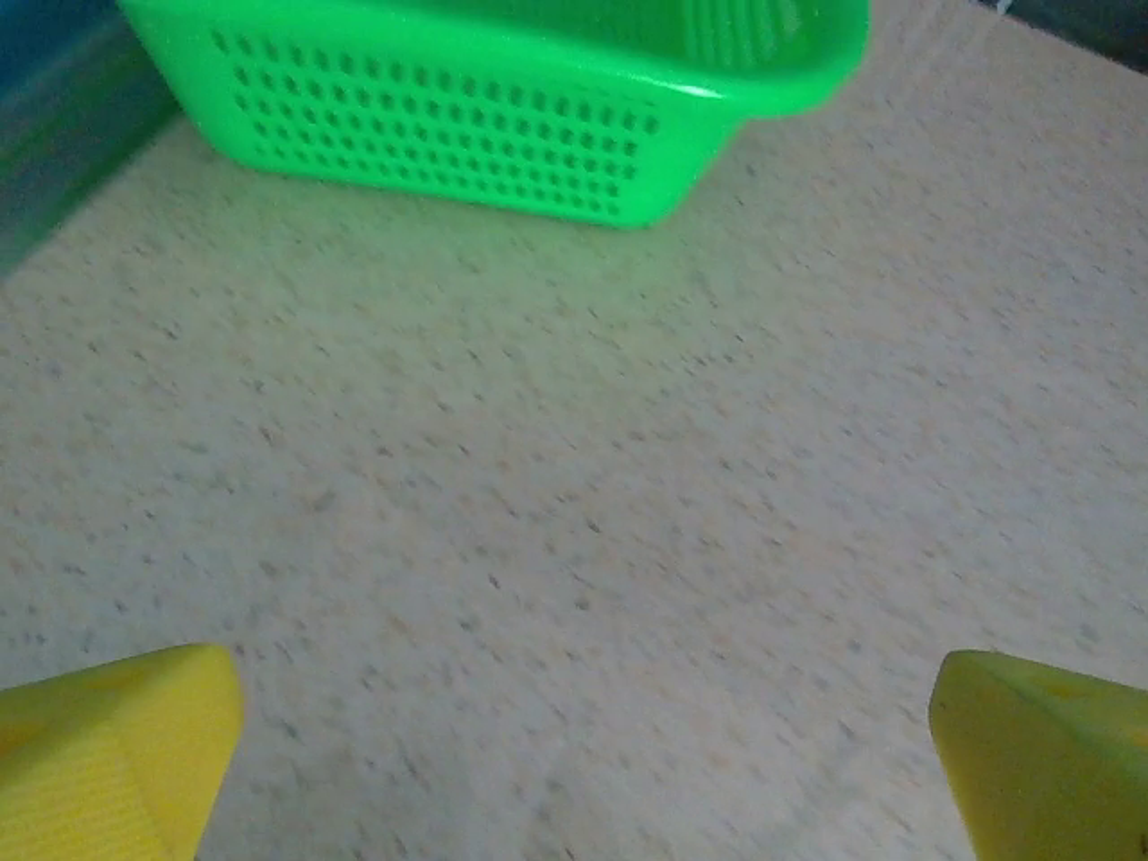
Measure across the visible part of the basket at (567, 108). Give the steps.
Actual span ~ 20.2 cm
Edge pixels: (187, 113), (797, 113)
Apparent span = 797 - 187 = 610 px
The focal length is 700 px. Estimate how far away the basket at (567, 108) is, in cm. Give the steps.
Distance = focal length * actual span / apparent span = 700 * 20.2 / 610 = 23.2 cm
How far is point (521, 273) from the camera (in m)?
0.272
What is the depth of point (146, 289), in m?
0.237
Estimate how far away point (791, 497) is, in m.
0.249
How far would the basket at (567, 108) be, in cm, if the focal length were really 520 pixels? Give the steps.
Distance = focal length * actual span / apparent span = 520 * 20.2 / 610 = 17.2 cm
